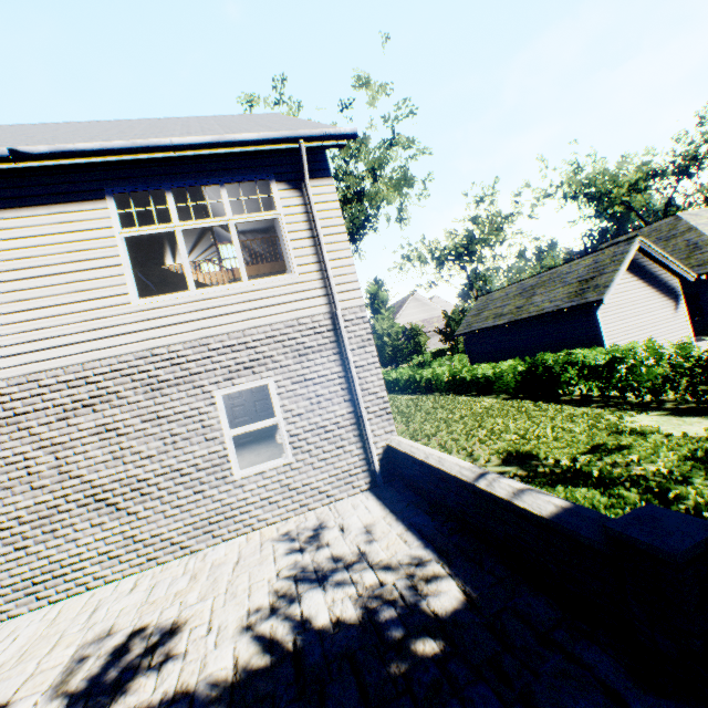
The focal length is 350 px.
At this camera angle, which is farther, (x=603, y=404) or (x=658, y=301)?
(x=658, y=301)

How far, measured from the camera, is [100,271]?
593 cm

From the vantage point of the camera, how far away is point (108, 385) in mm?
5836

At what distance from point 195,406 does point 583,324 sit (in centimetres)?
1635

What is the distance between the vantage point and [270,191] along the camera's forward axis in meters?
13.8

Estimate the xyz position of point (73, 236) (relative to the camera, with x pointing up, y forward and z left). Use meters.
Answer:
(1.96, 5.88, 4.65)

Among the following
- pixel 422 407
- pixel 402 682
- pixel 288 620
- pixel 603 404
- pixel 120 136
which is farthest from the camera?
pixel 422 407

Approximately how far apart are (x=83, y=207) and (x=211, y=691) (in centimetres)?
695

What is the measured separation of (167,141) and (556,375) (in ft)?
46.4

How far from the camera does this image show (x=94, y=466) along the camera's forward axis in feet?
18.7

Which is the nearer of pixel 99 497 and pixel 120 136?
pixel 99 497

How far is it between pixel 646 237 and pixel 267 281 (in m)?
29.8

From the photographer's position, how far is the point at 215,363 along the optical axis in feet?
20.6

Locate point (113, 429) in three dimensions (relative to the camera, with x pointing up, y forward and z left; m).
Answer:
(-1.24, 5.80, 3.95)

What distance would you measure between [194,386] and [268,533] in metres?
2.82

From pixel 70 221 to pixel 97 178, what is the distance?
88 cm

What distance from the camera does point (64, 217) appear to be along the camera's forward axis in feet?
19.2

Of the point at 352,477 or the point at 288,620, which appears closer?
the point at 288,620

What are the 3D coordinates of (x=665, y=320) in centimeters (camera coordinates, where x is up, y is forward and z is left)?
(154, 1611, -1417)

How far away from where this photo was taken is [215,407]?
623cm

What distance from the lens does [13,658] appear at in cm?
427

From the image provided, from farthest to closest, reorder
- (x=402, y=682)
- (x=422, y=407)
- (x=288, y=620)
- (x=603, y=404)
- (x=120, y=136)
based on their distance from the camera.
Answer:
1. (x=422, y=407)
2. (x=603, y=404)
3. (x=120, y=136)
4. (x=288, y=620)
5. (x=402, y=682)

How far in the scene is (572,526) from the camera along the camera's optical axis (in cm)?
286
